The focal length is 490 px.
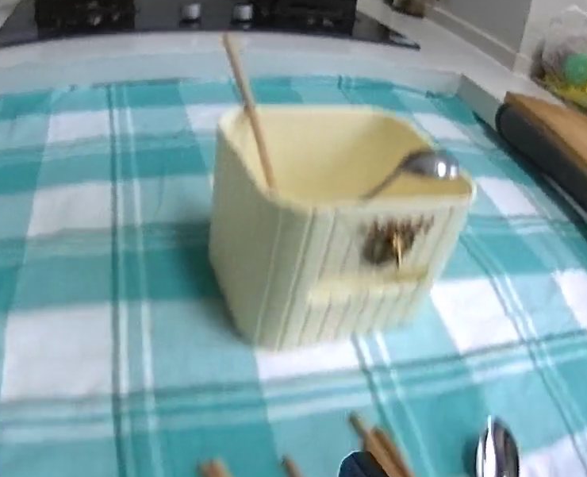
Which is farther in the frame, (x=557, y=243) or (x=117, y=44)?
(x=117, y=44)

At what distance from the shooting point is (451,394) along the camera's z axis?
343mm

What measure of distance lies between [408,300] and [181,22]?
0.623 meters

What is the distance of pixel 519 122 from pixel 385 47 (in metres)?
0.280

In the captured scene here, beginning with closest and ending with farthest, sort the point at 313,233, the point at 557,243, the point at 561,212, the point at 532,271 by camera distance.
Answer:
the point at 313,233
the point at 532,271
the point at 557,243
the point at 561,212

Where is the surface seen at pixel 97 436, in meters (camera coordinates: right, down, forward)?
(-0.115, 0.119, 0.259)

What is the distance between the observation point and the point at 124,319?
1.097 ft

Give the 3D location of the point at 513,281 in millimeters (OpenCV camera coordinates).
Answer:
(228, 33, 466)

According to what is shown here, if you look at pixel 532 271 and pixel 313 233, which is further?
pixel 532 271

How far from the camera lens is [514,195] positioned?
61.0cm

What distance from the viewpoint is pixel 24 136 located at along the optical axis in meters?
0.518

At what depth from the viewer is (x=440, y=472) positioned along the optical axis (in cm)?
29.0

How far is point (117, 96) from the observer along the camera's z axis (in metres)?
0.620

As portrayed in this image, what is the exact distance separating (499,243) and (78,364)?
44.0 centimetres

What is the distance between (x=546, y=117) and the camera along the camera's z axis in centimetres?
67.7

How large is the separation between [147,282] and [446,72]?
2.220ft

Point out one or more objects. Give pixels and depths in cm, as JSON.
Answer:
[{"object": "teal checked tablecloth", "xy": [42, 291], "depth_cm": 33.9}, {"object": "wooden chopstick", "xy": [251, 113], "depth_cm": 34.8}, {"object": "cream utensil box", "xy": [332, 228], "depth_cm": 27.9}, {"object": "metal spoon", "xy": [416, 171], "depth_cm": 35.4}]

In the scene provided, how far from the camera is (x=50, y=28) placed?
68.4 cm
